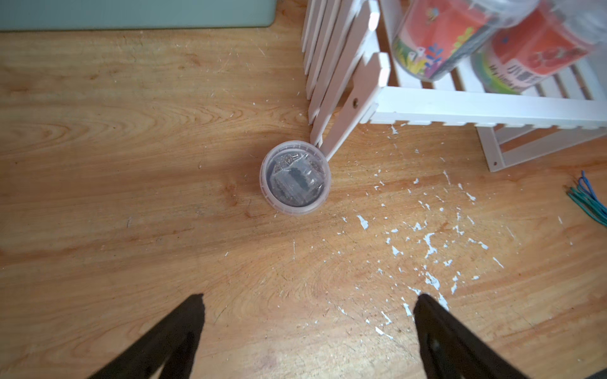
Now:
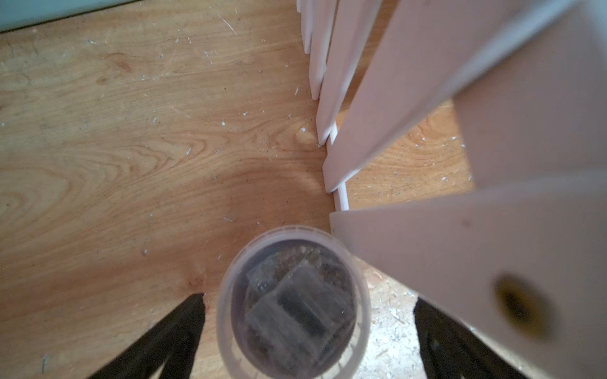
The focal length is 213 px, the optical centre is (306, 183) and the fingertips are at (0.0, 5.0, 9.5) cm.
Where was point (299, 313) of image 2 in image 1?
[298, 179]
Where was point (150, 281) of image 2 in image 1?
[202, 184]
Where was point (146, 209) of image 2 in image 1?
[203, 143]
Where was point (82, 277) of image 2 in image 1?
[159, 175]
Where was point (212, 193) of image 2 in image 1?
[243, 140]
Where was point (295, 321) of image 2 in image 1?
[296, 182]
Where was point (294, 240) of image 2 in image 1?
[298, 147]
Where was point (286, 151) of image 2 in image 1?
[289, 124]
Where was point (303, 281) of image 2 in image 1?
[301, 165]
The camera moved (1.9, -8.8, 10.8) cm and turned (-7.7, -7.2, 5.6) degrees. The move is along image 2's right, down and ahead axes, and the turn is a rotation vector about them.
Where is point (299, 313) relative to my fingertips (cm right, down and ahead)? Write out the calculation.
Same point in image 1: (298, 179)
Lens distortion: small
With the camera's turn undone = (298, 179) rotated by (7.7, 7.2, -5.6) degrees = (323, 150)
Disparity in y = 150 − 313 = -163 px
Pixels from centre = 150 − 183 = -33 px
Depth = (focal length × move down − pixels from centre × move ahead) / disparity = (213 × (-8.8) − (-33) × 10.8) / (-163) = (-1874.4 − (-356.4)) / (-163) = -1518 / (-163) = 9.3 cm
Right of the camera ≈ -0.3 cm
Down from the camera ≈ 5.3 cm
From the fingertips = (right, down, depth) − fingertips = (-0.3, 5.3, 9.3) − (0.0, 5.0, 9.5) = (-0.3, 0.3, -0.2) cm
If I closed now, would that point be between the fingertips? yes
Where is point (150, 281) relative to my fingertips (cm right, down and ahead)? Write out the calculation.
Same point in image 1: (202, 184)
Lens distortion: small
With the camera's turn undone = (202, 184) rotated by (7.7, 7.2, -5.6) degrees = (232, 164)
Disparity in y = 164 − 281 = -117 px
Pixels from centre = 164 − 183 = -19 px
Depth = (focal length × move down − pixels from centre × move ahead) / disparity = (213 × (-8.8) − (-19) × 10.8) / (-117) = (-1874.4 − (-205.2)) / (-117) = -1669.2 / (-117) = 14.3 cm
Right of the camera ≈ -10.5 cm
Down from the camera ≈ 6.2 cm
From the fingertips = (right, down, depth) − fingertips = (-10.5, 6.2, 14.3) − (0.0, 5.0, 9.5) = (-10.5, 1.2, 4.8) cm
If I closed now, would that point be between the fingertips? no
